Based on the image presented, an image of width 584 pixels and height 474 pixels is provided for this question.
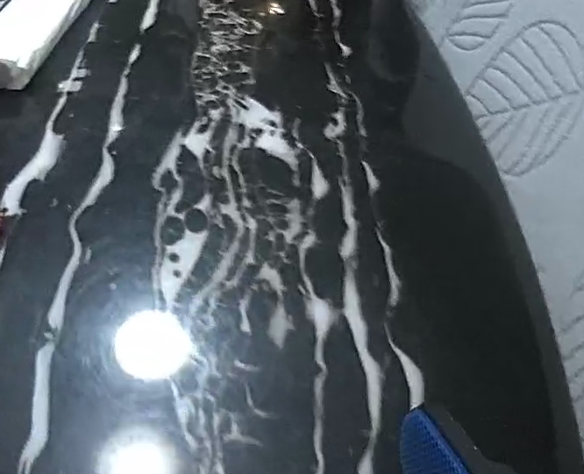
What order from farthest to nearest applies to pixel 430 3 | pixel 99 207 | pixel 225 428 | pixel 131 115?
pixel 430 3
pixel 131 115
pixel 99 207
pixel 225 428

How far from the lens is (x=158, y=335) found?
0.173 metres

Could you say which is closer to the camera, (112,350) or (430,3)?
(112,350)

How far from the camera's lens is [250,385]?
166 millimetres

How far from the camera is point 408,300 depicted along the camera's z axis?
0.634ft

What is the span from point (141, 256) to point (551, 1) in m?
0.279

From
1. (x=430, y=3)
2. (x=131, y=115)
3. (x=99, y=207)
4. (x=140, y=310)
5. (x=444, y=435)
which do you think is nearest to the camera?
(x=444, y=435)

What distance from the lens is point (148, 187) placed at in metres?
0.213

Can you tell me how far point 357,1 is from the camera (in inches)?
13.35

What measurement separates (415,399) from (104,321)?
0.107 m

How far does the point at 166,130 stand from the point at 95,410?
0.132 meters

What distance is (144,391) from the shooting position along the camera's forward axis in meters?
0.160

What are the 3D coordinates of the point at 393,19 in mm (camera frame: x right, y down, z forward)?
(70, -140, 328)

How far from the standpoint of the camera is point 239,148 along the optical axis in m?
0.233

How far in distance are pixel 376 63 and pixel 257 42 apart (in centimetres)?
6.8

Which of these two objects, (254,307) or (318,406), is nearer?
(318,406)

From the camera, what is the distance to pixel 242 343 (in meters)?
0.175

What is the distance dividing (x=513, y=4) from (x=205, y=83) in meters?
0.210

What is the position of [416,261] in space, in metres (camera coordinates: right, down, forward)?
(0.049, 0.009, 0.206)

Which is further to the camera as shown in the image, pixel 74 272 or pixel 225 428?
pixel 74 272

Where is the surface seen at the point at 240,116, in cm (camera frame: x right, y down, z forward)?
(-2.3, -5.6, 24.7)

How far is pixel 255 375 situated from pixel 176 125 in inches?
4.94

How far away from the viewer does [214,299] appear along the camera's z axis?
18.4 cm
